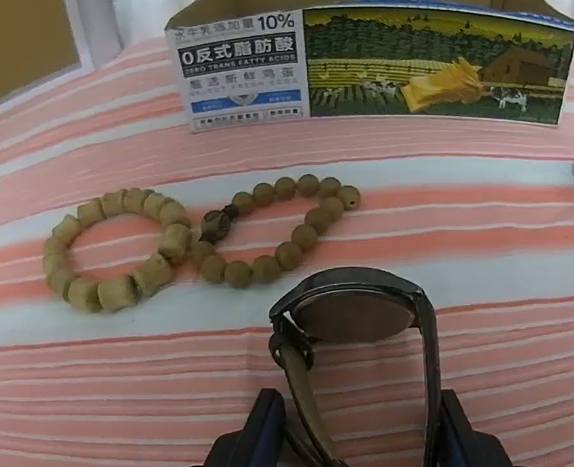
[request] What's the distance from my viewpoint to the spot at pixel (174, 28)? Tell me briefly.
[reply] The camera is 225 millimeters from the spot at pixel (174, 28).
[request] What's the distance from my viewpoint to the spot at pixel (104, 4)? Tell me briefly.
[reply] The camera is 508 millimeters from the spot at pixel (104, 4).
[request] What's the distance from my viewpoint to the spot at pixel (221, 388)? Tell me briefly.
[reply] The camera is 129 millimeters from the spot at pixel (221, 388).
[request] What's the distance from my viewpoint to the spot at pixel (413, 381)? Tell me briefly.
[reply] The camera is 119 millimeters from the spot at pixel (413, 381).
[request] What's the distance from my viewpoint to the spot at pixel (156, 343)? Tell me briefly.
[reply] The camera is 147 millimeters from the spot at pixel (156, 343).
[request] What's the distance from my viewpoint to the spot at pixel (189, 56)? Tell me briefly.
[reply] The camera is 237 millimeters from the spot at pixel (189, 56).
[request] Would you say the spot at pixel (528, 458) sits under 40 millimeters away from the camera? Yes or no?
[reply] No
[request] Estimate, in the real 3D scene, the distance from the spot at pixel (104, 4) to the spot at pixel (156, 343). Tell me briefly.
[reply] roughly 603 millimeters
